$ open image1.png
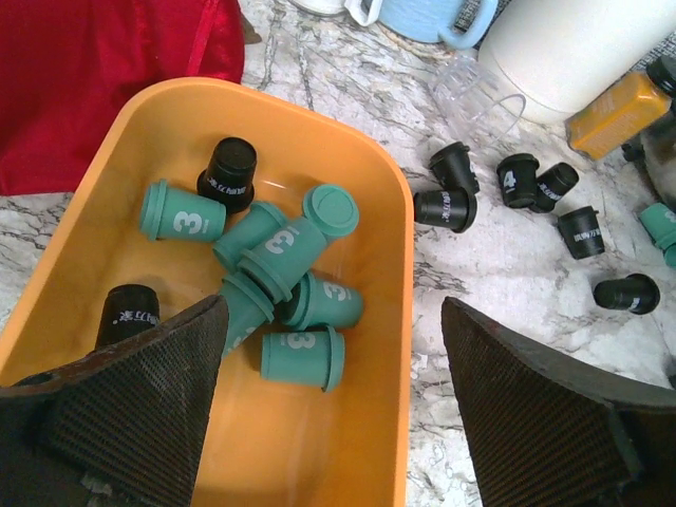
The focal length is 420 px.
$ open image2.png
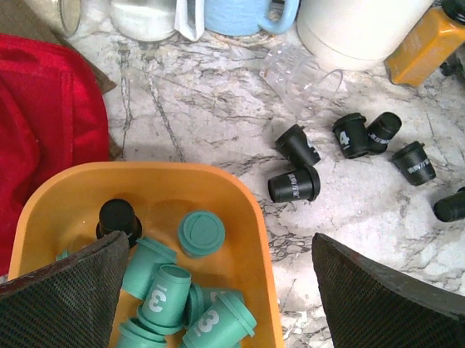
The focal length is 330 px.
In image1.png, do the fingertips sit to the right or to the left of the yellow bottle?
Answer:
left
